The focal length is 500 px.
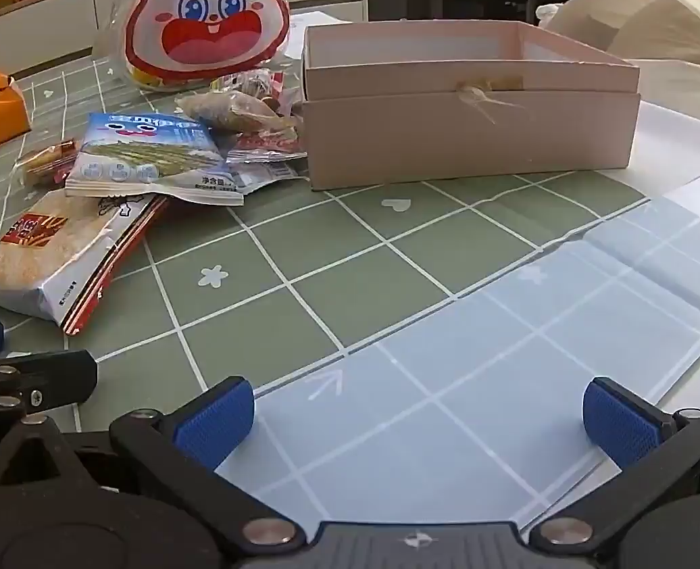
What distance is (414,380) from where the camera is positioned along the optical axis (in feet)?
0.541

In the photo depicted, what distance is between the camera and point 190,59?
19.16 inches

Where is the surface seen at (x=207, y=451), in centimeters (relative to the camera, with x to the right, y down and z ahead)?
(-3.3, 3.7, 10.6)

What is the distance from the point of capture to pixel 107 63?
0.621 m

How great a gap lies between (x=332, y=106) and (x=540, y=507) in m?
0.206

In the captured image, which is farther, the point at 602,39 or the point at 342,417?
the point at 602,39

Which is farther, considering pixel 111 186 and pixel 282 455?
pixel 111 186

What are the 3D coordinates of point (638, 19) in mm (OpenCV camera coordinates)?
(387, -367, 539)

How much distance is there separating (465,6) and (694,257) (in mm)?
2313

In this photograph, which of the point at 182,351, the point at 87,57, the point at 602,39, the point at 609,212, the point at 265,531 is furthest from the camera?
the point at 87,57

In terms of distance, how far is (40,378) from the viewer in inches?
5.44

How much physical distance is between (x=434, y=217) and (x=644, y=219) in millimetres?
113

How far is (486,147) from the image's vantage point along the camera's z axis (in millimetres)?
265

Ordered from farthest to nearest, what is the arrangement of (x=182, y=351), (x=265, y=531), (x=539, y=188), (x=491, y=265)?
(x=539, y=188), (x=491, y=265), (x=182, y=351), (x=265, y=531)

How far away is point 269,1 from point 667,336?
545mm

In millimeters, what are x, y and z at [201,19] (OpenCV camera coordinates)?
(-168, -279, 473)

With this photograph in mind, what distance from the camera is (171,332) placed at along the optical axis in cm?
19.3

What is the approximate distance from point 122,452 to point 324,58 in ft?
1.271

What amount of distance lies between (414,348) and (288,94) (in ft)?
1.138

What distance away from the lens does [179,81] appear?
0.495m

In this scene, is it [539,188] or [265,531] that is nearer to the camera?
[265,531]

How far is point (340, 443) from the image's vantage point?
147 millimetres

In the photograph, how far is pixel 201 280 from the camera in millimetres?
218
